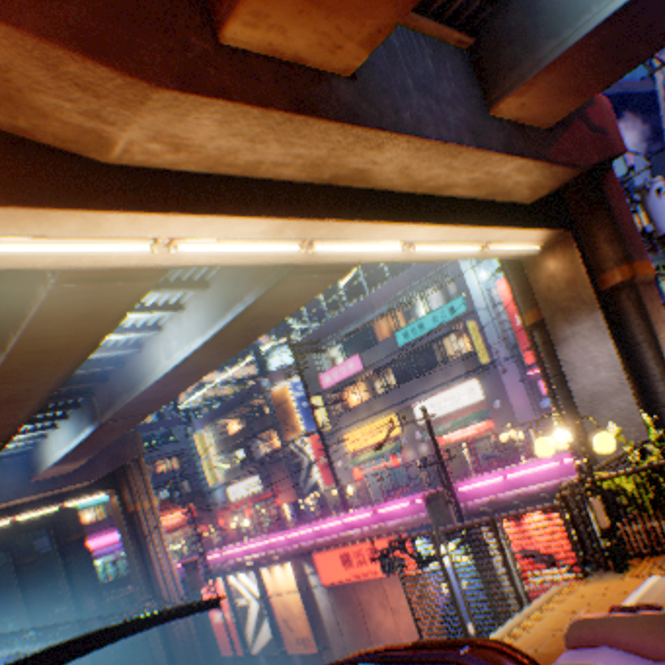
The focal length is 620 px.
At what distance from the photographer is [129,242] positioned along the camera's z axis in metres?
8.57

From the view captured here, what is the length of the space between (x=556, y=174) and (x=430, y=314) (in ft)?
76.7

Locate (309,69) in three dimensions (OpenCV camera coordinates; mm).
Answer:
(-241, -3388, 8619)

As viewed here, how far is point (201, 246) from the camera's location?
924 centimetres

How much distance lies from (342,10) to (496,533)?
7.42m

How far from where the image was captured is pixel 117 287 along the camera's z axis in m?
13.8

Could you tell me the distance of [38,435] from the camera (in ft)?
104

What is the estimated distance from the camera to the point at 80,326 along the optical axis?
1530cm

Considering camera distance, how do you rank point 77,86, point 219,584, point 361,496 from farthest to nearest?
1. point 361,496
2. point 219,584
3. point 77,86

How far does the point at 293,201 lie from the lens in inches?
379

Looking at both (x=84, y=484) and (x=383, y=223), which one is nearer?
(x=383, y=223)

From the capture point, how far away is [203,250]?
9.27 metres

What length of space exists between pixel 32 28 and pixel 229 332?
13.5 meters

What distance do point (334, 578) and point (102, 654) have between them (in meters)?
27.8

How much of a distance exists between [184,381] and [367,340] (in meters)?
18.4

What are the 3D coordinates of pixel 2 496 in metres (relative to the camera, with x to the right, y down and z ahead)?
(-16.57, 8.56, 33.56)

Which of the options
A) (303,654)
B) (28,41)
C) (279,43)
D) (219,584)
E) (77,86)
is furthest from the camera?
(219,584)

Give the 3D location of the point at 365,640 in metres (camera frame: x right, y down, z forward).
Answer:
(1.52, 13.73, 26.55)

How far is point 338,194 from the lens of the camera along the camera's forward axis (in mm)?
10301

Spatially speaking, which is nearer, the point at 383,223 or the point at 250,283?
the point at 383,223

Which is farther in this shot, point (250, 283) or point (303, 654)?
point (303, 654)

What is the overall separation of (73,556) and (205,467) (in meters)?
16.4

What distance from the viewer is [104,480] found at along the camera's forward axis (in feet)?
125
